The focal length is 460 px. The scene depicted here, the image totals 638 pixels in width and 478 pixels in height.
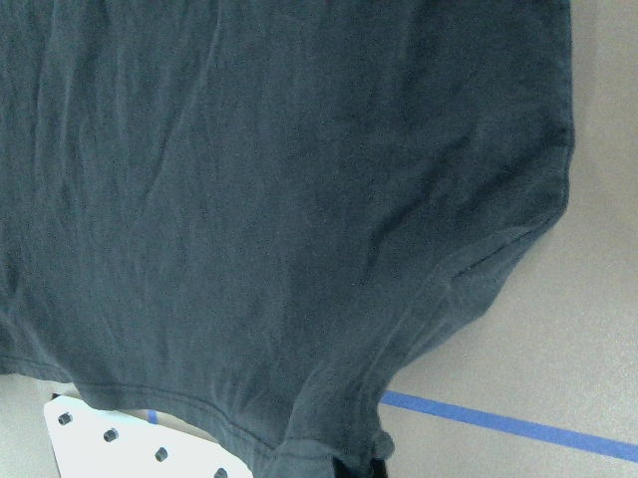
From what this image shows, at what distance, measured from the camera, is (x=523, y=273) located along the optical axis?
22.9cm

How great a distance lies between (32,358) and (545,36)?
48.8 centimetres

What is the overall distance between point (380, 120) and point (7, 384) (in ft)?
1.625

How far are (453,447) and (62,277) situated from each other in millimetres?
331

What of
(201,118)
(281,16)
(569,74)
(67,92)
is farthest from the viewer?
(67,92)

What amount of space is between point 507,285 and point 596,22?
0.123 m

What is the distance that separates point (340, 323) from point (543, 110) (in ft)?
0.518

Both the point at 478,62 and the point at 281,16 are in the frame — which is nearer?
the point at 478,62

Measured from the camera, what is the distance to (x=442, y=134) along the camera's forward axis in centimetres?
22.4

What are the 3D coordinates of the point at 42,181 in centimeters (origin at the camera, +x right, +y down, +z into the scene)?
(-22.0, -4.4, 36.4)

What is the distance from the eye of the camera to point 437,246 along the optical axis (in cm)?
24.1

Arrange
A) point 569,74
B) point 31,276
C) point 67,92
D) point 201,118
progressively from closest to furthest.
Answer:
point 569,74 → point 201,118 → point 67,92 → point 31,276

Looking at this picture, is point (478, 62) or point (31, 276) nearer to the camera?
point (478, 62)

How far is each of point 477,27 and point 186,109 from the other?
0.568 ft

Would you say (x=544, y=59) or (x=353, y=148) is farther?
(x=353, y=148)

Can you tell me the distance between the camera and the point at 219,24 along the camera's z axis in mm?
261

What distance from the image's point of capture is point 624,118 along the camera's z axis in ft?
0.636

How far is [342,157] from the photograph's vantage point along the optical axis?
25.1cm

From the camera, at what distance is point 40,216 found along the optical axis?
37.8cm

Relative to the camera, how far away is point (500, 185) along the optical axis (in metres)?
0.221

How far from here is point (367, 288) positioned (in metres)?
0.265

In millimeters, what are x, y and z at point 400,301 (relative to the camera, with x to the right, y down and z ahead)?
(44, 35, 252)

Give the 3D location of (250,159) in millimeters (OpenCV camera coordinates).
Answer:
(-42, -47, 276)
